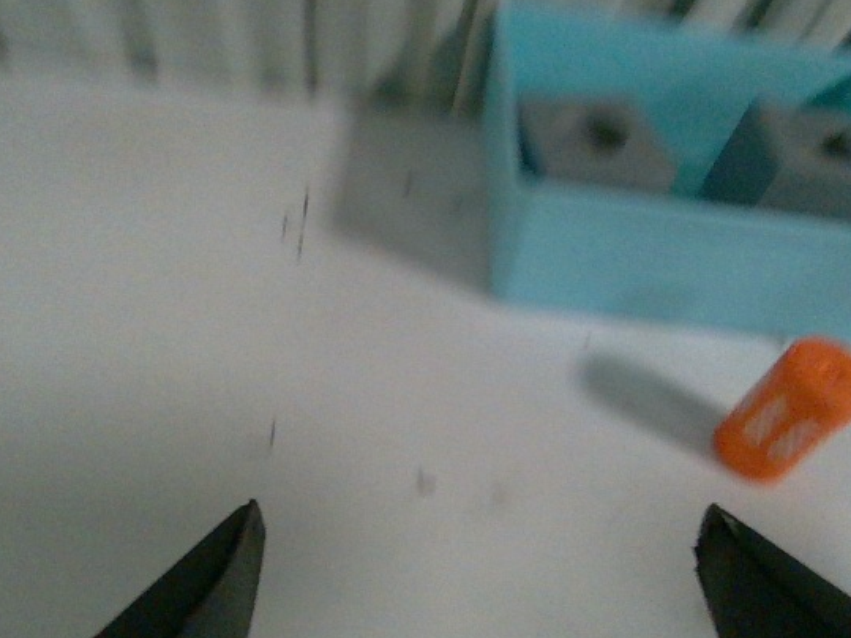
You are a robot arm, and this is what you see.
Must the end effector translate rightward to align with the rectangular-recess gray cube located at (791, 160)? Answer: yes
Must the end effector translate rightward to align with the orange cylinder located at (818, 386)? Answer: yes
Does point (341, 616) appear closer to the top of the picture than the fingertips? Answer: no
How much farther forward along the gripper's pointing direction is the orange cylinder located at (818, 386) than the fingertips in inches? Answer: 7
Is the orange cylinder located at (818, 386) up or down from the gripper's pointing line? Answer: down
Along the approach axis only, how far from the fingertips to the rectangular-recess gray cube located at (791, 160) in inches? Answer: 14
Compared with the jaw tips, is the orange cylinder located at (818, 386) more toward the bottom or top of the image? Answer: top
